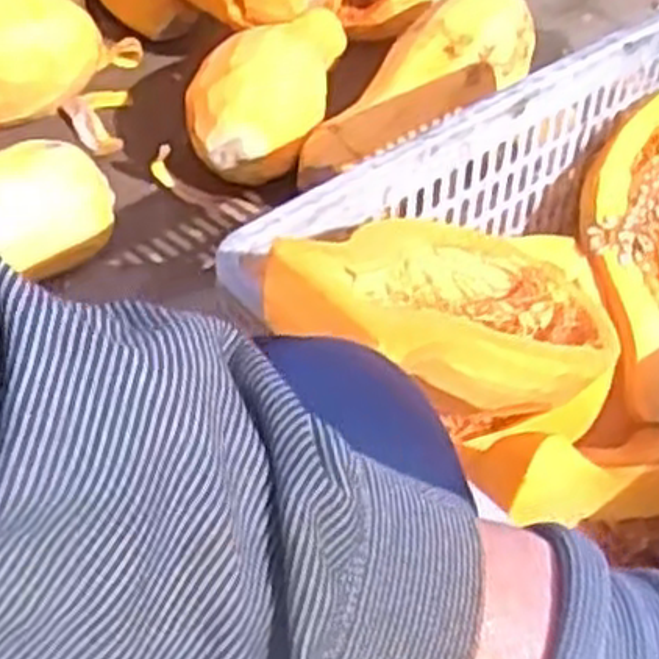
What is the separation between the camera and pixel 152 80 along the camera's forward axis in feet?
3.867

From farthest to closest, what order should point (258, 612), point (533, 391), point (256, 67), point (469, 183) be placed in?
point (256, 67)
point (469, 183)
point (533, 391)
point (258, 612)

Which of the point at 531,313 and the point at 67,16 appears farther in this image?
the point at 67,16

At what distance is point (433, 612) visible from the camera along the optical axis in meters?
0.253

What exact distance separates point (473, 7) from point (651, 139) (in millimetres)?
306

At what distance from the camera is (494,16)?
107.6 centimetres

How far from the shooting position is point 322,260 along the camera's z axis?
0.558m

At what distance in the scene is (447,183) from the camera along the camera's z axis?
753 millimetres

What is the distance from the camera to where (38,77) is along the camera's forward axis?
104.7 centimetres

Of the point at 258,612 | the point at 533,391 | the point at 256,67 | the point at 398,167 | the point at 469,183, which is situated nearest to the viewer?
the point at 258,612

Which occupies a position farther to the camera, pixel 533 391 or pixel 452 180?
pixel 452 180

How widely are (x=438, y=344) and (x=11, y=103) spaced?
68.1 centimetres

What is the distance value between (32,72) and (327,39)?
1.043 ft

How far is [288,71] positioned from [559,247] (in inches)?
13.99

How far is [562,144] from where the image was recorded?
2.759ft

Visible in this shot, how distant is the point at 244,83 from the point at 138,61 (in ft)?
0.851

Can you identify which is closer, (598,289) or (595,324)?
(595,324)

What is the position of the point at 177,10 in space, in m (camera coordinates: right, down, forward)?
(-0.171, -0.360, 1.201)

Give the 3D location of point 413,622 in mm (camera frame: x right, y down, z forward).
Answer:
(20, 69, 251)

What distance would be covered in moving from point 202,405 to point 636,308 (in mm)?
623

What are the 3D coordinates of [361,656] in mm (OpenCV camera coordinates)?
(8, 77, 249)

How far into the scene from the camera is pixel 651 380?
785 mm

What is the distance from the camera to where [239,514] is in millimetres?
240
